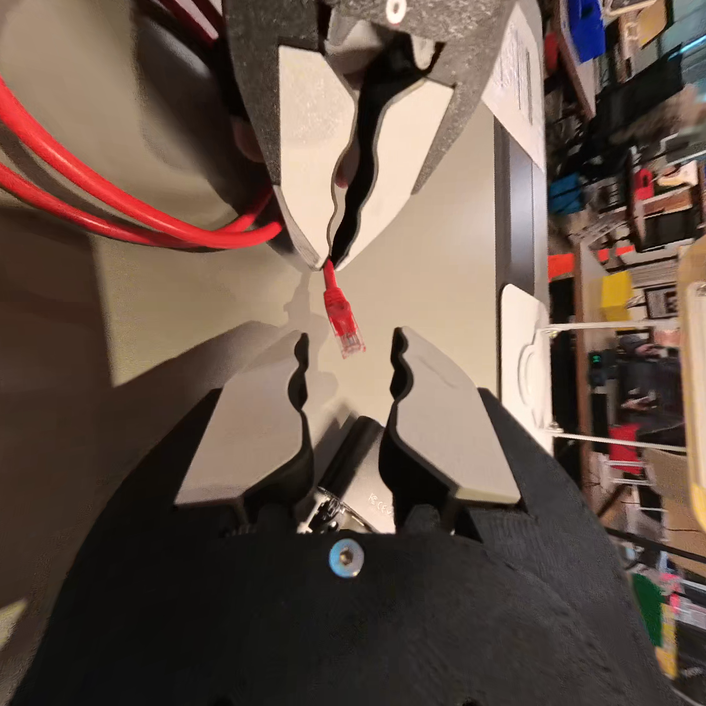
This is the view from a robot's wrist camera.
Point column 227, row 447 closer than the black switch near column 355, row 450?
Yep.
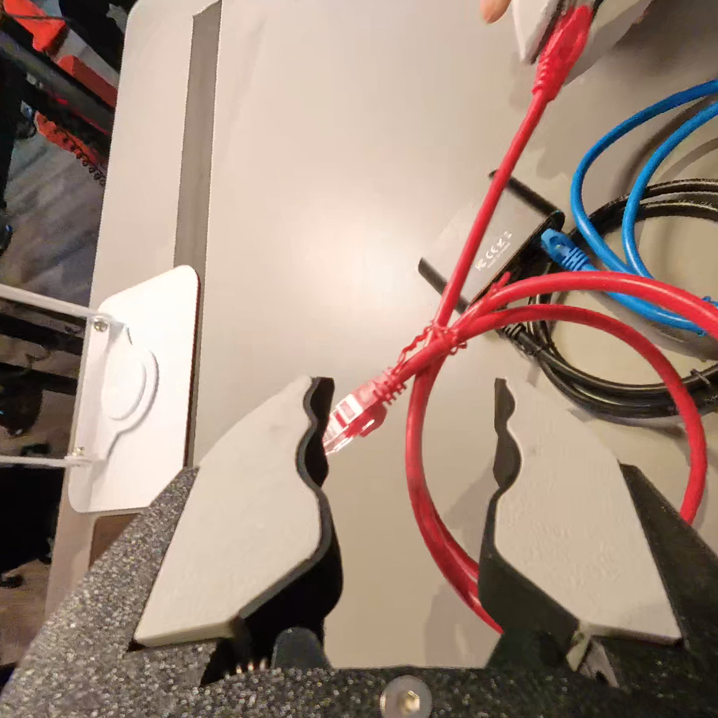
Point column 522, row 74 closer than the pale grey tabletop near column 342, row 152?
Yep.
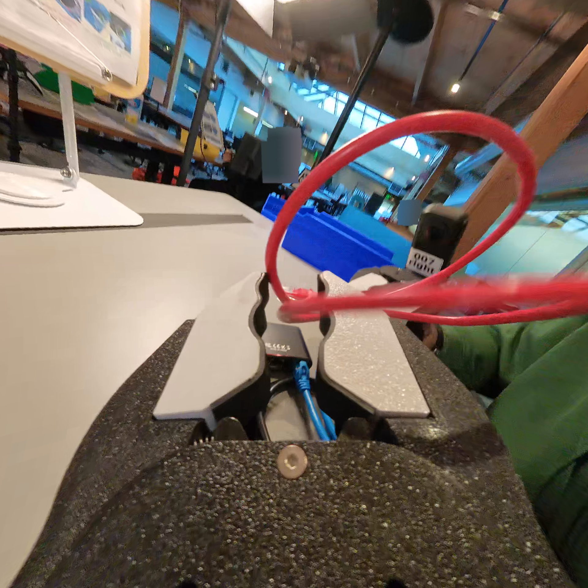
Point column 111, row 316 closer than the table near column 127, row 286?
Yep.
